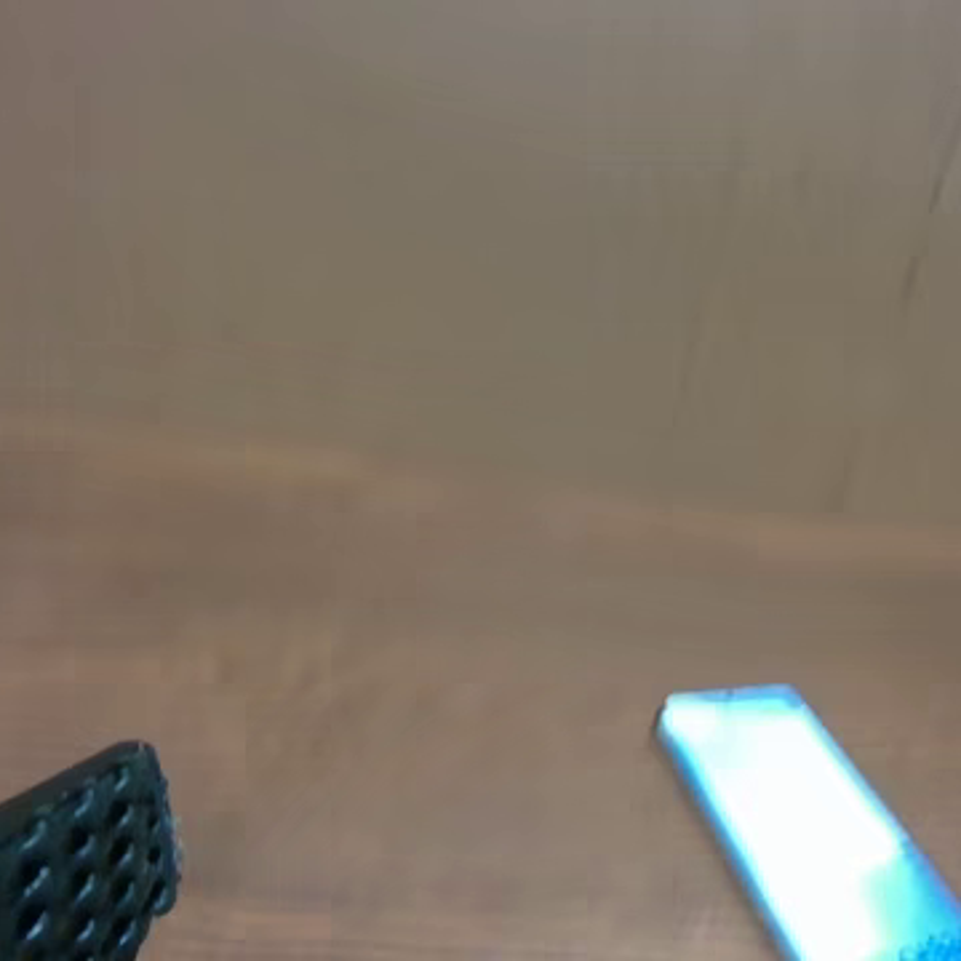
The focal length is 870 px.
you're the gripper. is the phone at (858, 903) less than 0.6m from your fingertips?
Yes.

